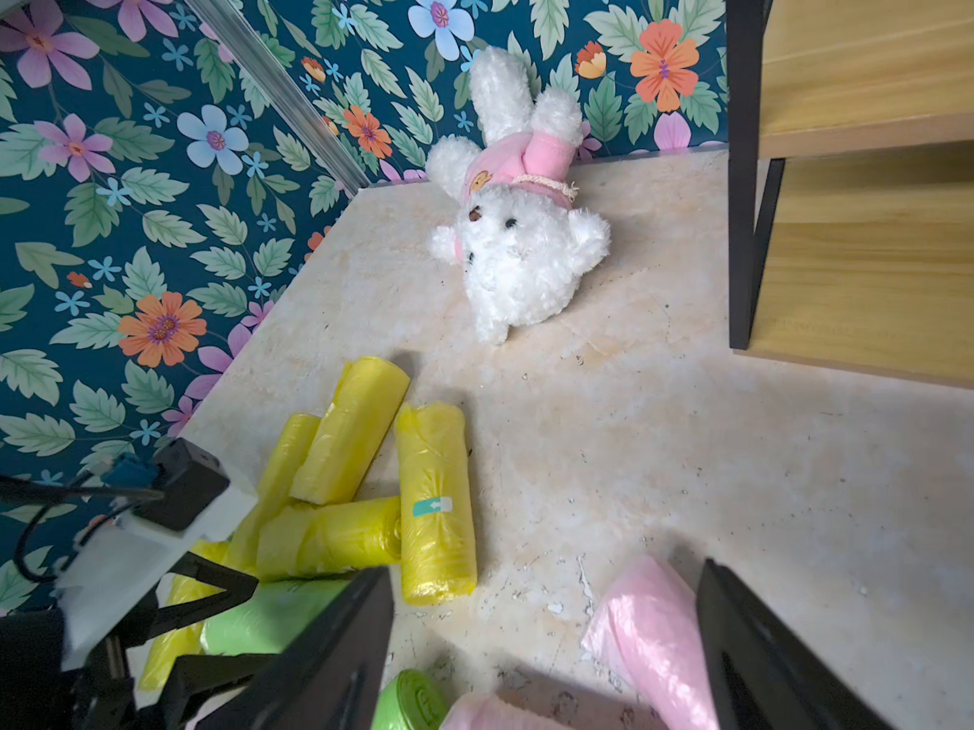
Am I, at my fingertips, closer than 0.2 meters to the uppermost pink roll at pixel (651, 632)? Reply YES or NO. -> YES
